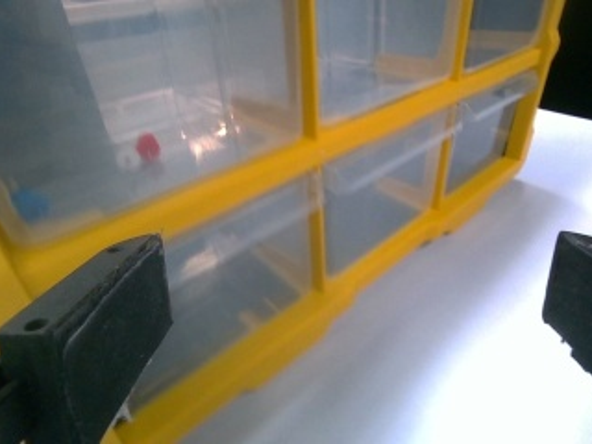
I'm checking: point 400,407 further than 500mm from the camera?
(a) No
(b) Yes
(a) No
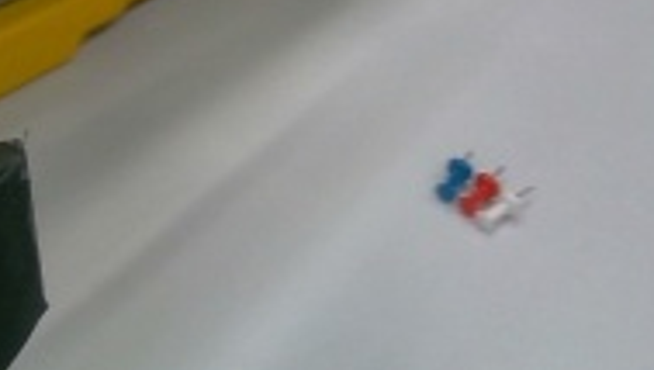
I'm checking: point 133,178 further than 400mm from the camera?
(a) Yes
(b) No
(b) No
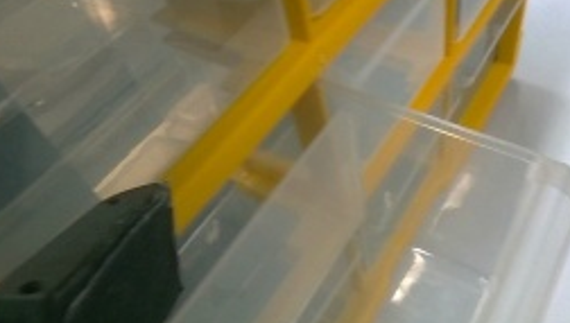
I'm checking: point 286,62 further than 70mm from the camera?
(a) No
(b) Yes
(b) Yes
